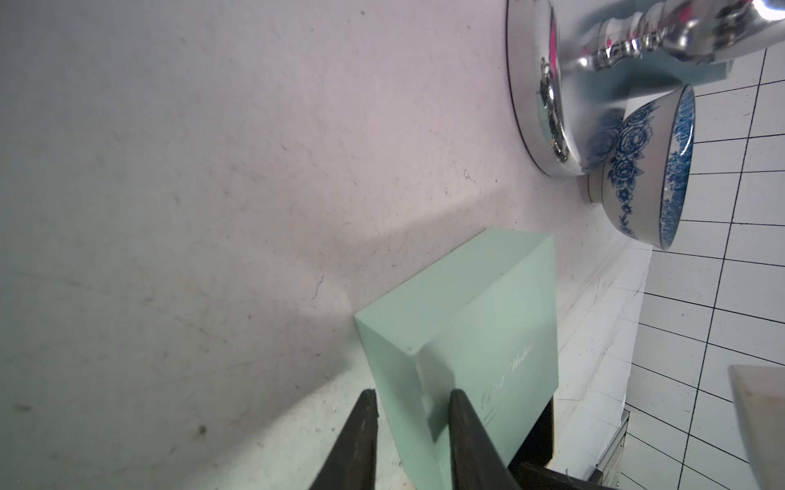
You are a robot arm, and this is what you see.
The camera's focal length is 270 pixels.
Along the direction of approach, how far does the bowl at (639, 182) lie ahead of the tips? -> 133 millimetres from the fingertips.
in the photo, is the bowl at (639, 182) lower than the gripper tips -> No.
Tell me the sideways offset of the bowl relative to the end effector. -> Should be 175 millimetres to the right.
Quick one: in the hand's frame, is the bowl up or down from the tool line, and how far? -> Around 36 millimetres up, I think.
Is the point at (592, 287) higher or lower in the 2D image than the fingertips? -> The point at (592, 287) is higher in the 2D image.
